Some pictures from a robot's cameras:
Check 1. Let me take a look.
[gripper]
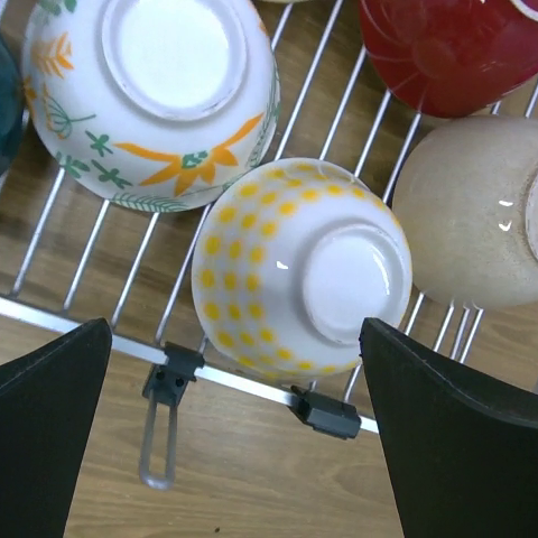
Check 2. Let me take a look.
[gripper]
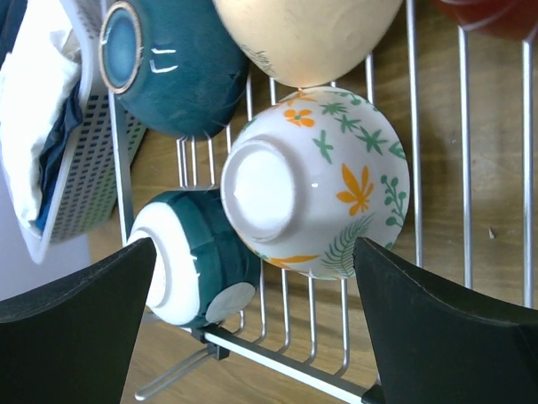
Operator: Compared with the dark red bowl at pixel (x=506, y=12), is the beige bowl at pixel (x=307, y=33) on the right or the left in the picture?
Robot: Left.
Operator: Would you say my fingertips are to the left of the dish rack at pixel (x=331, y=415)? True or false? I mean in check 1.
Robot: True.
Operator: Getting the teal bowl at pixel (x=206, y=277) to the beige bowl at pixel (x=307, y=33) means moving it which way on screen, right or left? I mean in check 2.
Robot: Right.
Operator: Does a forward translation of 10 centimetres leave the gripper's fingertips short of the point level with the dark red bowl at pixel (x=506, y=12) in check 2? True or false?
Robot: False.
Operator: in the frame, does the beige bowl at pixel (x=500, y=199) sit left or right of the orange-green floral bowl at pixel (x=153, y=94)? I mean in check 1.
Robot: Right.
